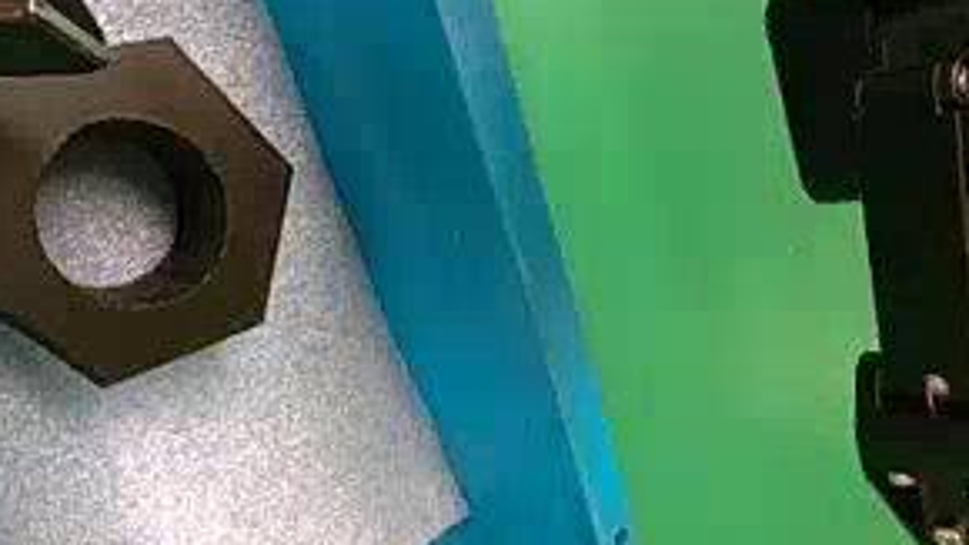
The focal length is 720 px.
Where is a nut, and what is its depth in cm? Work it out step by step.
Pixel: (128, 329)
Edge pixels: (87, 377), (141, 44)
Size in the image = sqrt((141 - 87)**2 + (377 - 44)**2) = 337 px
Real size ~ 9.3 cm
Depth = focal length * real size / size in the image = 720 * 9.3 / 337 = 19.9 cm
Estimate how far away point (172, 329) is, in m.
0.217
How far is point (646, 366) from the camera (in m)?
0.440
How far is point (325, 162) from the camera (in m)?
0.282
